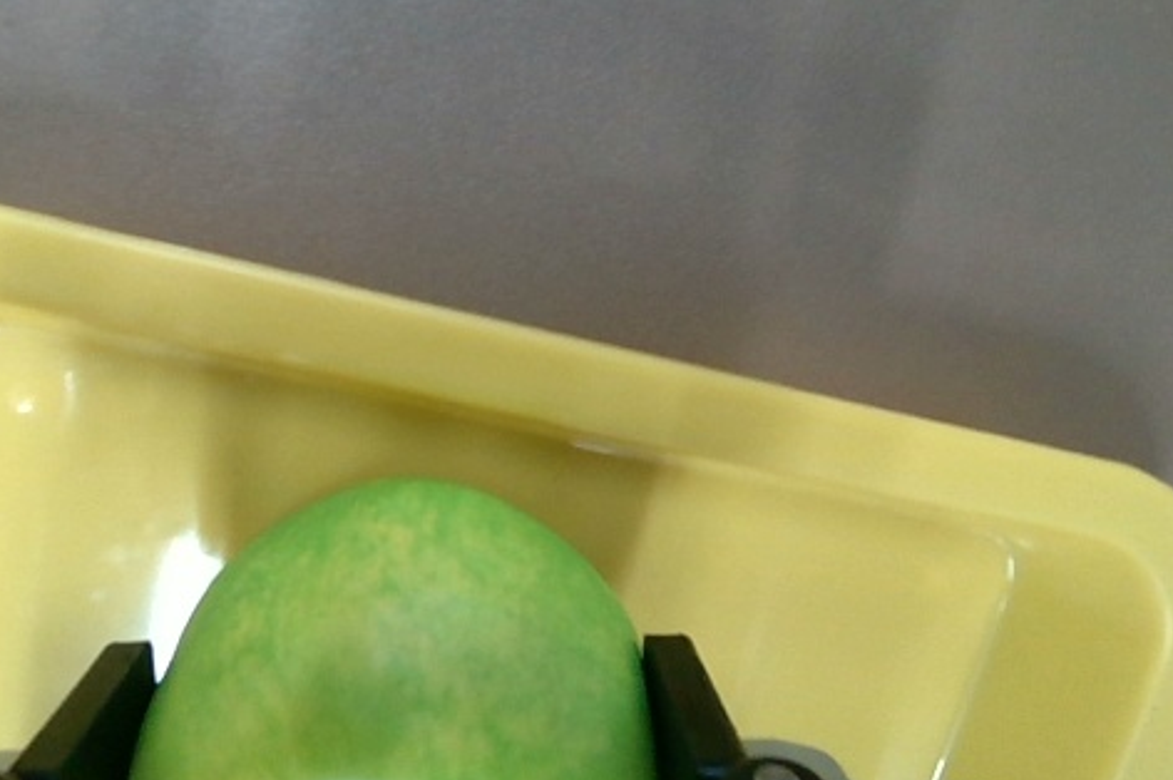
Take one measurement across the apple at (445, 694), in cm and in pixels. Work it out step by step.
Physical size ≈ 6.8 cm
Endpoints: (157, 694), (644, 694)
Apparent size = 644 - 157 = 487 px
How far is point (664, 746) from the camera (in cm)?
13.0
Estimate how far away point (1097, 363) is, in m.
0.192
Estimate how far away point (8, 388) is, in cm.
16.7
